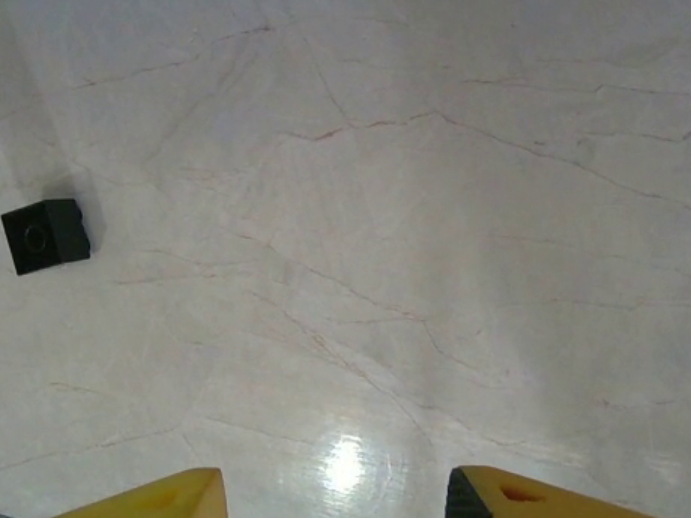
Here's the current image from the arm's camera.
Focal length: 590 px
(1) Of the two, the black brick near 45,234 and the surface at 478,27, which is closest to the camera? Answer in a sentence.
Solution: Of the two, the black brick near 45,234 and the surface at 478,27, the one nearest the camera is the surface at 478,27.
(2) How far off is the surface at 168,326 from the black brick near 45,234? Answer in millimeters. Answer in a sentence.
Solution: The real-world distance between the black brick near 45,234 and the surface at 168,326 is approximately 74 mm.
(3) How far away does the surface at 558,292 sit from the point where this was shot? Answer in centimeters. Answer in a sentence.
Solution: The surface at 558,292 has a depth from the camera of 23.5 cm.
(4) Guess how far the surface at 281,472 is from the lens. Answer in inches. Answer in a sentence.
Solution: In camera coordinates, the surface at 281,472 has a depth of 11.2 in.
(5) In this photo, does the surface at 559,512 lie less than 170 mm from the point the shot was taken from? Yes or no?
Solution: Yes
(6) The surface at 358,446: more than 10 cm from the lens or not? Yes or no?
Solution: Yes
